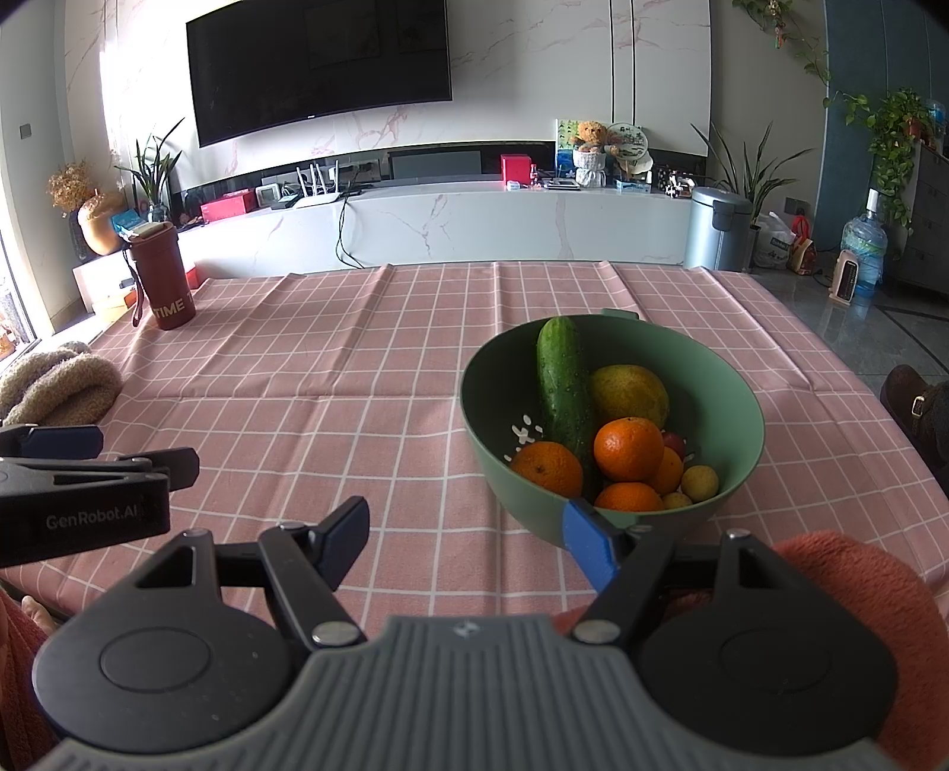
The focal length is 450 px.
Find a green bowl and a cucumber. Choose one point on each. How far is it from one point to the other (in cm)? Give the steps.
Green bowl: pixel (736, 404), depth ≈ 25.5 cm
Cucumber: pixel (564, 386), depth ≈ 27.9 cm
Difference across the image ≈ 11.5 cm
Depth difference = 27.9 - 25.5 = 2.4 cm
Total distance = √(difference across the image² + depth difference²) = √(11.5² + 2.4²) = 11.7 cm
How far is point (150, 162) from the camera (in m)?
1.541
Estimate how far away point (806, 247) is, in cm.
158.8
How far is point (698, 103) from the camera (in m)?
1.447
